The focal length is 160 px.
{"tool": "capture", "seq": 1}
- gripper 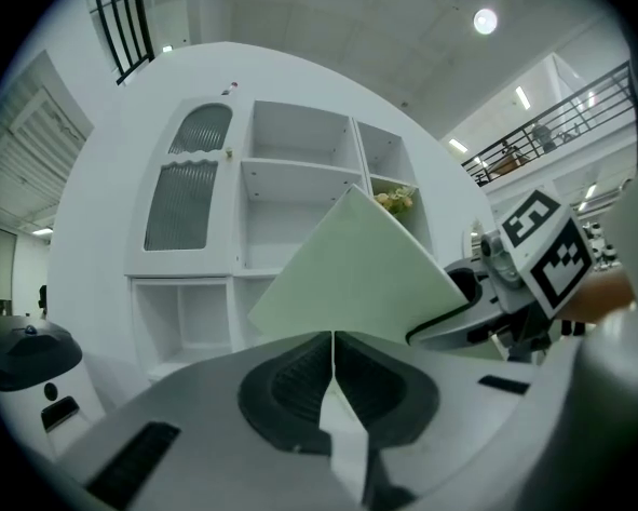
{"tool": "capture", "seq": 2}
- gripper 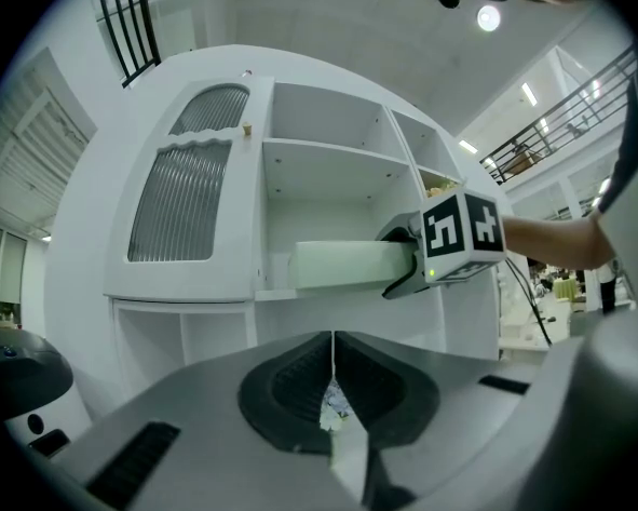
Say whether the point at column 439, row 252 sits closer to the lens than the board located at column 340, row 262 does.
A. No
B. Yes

B. Yes

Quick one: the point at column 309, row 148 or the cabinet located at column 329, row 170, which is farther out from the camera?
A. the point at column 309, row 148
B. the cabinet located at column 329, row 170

B. the cabinet located at column 329, row 170

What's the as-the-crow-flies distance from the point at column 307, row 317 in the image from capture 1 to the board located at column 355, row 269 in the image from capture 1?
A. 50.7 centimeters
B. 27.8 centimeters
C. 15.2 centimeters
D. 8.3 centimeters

D. 8.3 centimeters

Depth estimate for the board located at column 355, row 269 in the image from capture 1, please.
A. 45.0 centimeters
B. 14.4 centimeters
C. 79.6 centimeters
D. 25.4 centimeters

B. 14.4 centimeters

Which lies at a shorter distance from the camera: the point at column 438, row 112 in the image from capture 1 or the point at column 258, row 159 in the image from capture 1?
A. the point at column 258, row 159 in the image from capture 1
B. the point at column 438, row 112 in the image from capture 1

A. the point at column 258, row 159 in the image from capture 1

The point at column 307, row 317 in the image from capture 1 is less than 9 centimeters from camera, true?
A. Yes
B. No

B. No

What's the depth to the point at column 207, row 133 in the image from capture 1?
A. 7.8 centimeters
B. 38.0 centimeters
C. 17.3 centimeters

B. 38.0 centimeters

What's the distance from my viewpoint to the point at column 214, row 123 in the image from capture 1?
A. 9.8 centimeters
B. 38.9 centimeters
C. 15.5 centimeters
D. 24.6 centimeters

B. 38.9 centimeters

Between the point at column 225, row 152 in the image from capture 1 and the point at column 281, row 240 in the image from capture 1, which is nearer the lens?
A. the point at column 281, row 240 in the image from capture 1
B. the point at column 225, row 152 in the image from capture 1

B. the point at column 225, row 152 in the image from capture 1

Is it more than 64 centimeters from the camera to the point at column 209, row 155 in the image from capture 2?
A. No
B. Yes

A. No

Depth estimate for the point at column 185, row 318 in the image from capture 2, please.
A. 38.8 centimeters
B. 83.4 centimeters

A. 38.8 centimeters

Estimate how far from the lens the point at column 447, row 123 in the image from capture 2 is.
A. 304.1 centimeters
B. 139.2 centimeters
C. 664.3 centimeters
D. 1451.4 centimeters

A. 304.1 centimeters

